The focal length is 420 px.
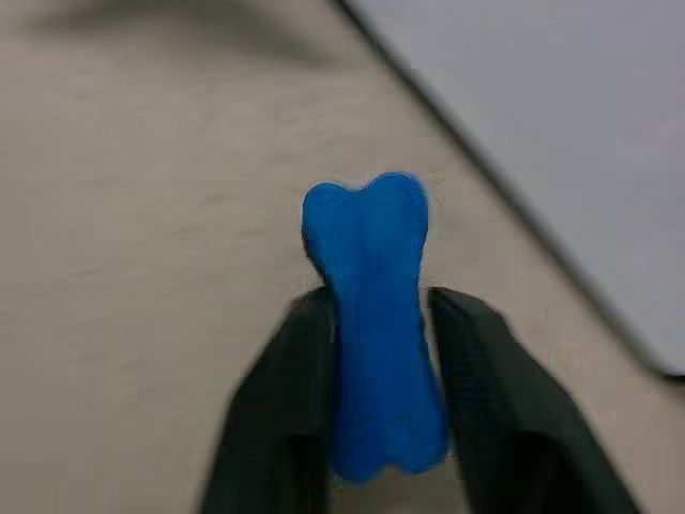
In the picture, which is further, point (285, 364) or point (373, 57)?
point (373, 57)

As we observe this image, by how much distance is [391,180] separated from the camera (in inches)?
4.37

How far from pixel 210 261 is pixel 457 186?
10.6 centimetres

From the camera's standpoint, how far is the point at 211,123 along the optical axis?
161 millimetres

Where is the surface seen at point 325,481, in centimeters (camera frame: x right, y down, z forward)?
(-0.2, 3.6, 6.7)

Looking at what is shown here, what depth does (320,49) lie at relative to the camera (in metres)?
0.199

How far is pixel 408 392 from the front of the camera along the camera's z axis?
87 millimetres

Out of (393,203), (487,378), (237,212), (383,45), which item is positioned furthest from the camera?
(383,45)

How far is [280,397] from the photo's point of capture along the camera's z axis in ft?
0.216

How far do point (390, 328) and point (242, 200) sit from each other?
0.077 metres

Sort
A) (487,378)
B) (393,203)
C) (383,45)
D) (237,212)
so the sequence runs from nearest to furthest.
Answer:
(487,378)
(393,203)
(237,212)
(383,45)

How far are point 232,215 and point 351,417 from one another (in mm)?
83

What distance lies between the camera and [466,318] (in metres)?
0.079

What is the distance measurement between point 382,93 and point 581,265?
11.2 cm

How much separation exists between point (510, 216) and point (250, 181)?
104 mm

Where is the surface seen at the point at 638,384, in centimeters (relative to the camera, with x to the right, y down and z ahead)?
(10.5, 4.5, 14.5)

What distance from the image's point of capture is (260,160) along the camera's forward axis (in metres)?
0.158

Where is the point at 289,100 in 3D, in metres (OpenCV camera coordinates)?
(-0.020, -0.066, 0.178)

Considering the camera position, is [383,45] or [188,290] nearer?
[188,290]

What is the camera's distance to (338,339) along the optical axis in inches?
3.59

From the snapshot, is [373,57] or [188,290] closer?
[188,290]

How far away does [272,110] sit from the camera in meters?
0.173

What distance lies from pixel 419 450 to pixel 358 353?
0.073ft
